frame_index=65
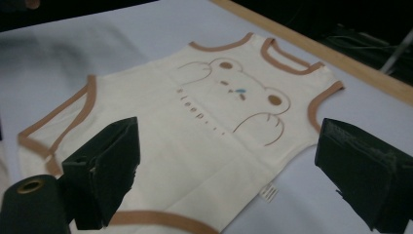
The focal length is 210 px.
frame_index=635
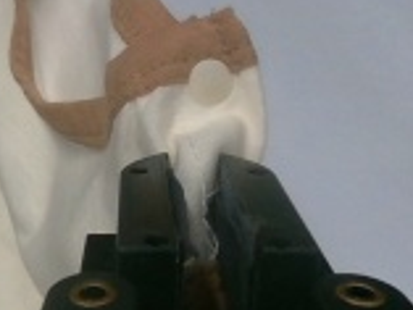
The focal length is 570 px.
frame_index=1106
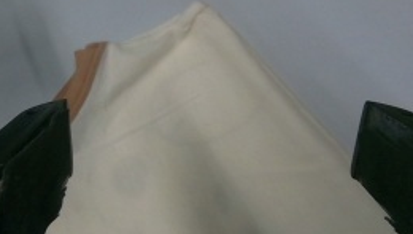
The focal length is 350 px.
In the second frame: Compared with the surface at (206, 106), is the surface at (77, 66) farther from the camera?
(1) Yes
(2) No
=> (1) Yes
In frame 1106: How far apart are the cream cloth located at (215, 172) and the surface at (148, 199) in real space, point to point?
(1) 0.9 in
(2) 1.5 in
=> (2) 1.5 in
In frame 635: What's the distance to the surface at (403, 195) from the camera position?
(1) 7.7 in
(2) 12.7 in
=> (2) 12.7 in
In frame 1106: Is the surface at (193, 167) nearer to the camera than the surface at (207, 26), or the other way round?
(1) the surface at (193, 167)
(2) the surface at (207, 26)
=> (1) the surface at (193, 167)
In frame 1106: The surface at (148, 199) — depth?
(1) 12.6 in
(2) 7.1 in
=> (2) 7.1 in
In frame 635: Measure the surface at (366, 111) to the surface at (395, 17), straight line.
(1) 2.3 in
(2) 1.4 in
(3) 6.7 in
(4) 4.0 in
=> (4) 4.0 in
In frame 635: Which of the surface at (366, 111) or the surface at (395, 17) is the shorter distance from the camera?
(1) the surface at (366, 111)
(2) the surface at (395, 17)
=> (1) the surface at (366, 111)
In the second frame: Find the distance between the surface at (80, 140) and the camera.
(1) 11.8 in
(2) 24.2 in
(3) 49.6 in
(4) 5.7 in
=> (4) 5.7 in
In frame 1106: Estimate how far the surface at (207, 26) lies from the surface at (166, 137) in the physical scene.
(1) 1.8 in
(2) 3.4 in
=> (2) 3.4 in
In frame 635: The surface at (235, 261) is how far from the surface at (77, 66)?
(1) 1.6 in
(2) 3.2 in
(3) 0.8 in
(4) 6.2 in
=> (2) 3.2 in
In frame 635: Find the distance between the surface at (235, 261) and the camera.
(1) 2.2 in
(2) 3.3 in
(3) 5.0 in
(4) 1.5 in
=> (2) 3.3 in
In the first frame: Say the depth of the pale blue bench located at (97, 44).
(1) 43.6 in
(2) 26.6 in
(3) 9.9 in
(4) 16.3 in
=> (4) 16.3 in
